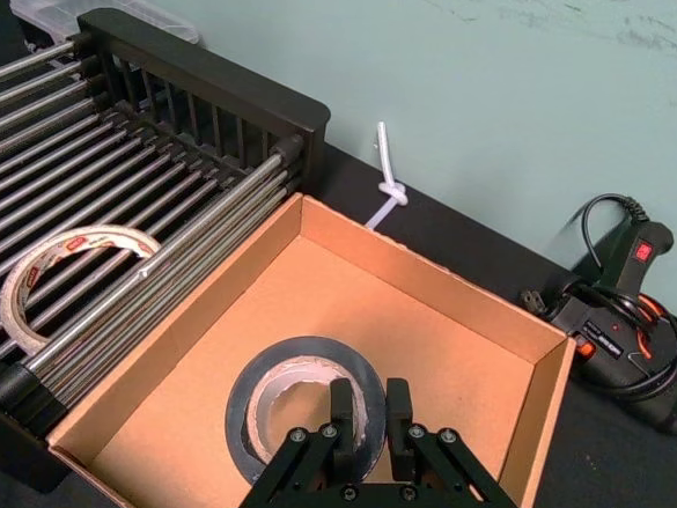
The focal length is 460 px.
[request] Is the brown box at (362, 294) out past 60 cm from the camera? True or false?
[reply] false
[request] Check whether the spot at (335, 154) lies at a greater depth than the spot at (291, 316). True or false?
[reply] true
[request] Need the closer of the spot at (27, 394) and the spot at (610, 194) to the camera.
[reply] the spot at (27, 394)
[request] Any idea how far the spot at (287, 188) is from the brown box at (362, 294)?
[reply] 8.8 cm
